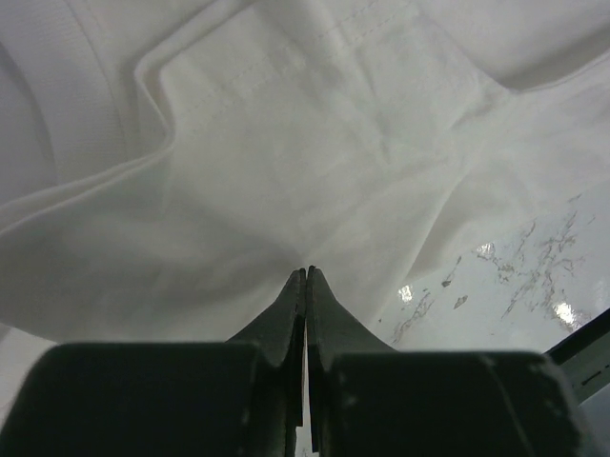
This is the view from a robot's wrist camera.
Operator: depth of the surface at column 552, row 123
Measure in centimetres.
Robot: 17.8 centimetres
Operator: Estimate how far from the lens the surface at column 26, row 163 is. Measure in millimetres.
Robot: 107 millimetres
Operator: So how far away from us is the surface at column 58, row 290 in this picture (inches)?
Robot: 5.0 inches
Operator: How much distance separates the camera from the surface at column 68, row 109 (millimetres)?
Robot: 105 millimetres
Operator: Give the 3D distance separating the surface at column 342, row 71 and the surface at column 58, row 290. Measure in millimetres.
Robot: 123 millimetres
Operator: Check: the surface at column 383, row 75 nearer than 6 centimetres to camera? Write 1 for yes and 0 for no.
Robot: 0
